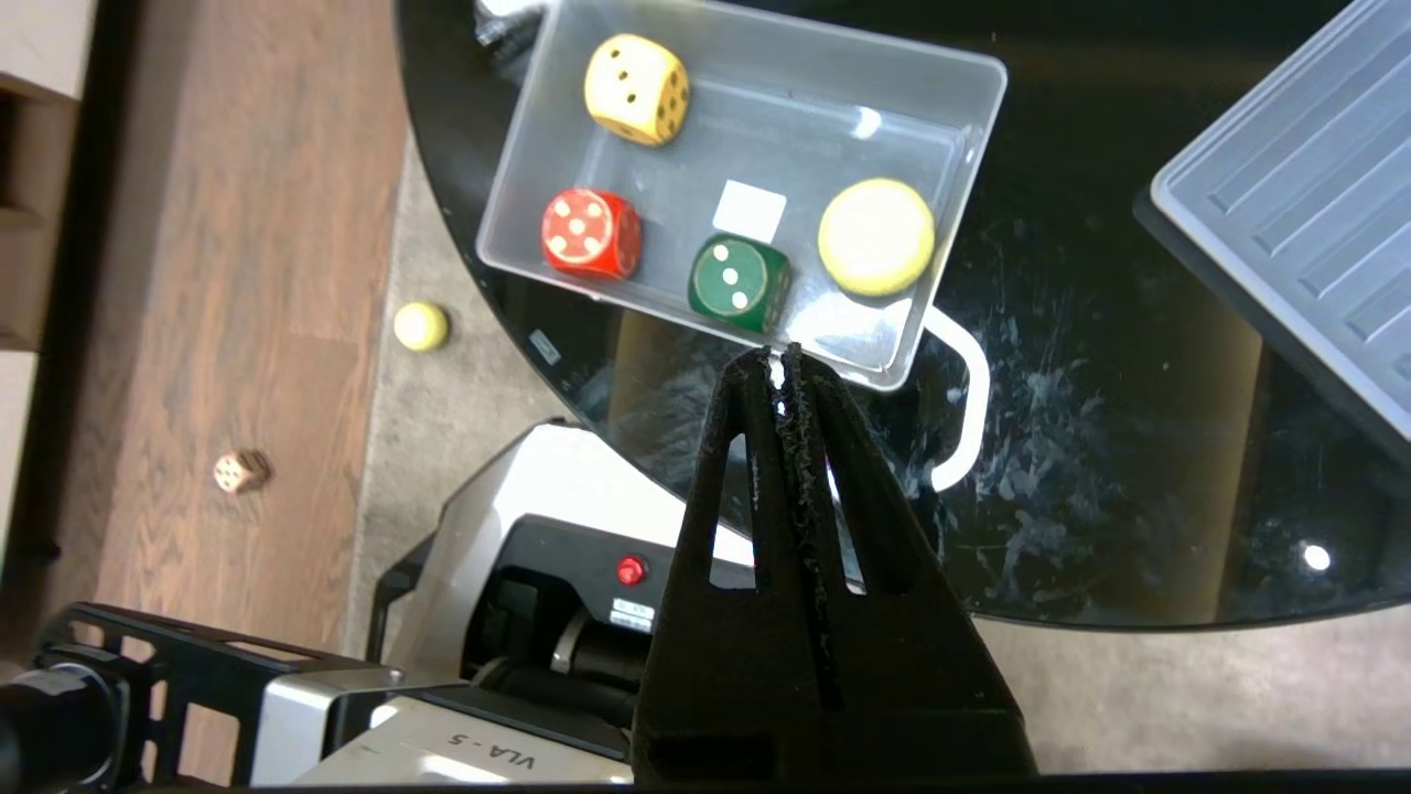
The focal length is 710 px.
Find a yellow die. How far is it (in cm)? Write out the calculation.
Location: (638, 87)
Endpoints: (586, 69), (687, 109)
Size in pixels = √((687 - 586)² + (109 - 69)²) = 109 px
Real size ≈ 6.7 cm
Distance = focal length × real size / size in pixels = 710 × 6.7 / 109 = 43.6 cm
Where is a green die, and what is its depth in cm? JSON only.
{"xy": [739, 280], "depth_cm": 40.9}
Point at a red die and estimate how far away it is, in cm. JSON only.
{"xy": [589, 231], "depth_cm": 43.1}
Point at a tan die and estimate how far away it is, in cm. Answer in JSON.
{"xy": [241, 472], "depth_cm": 104.2}
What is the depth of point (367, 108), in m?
1.030
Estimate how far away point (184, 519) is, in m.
1.134
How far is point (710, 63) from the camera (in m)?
0.440
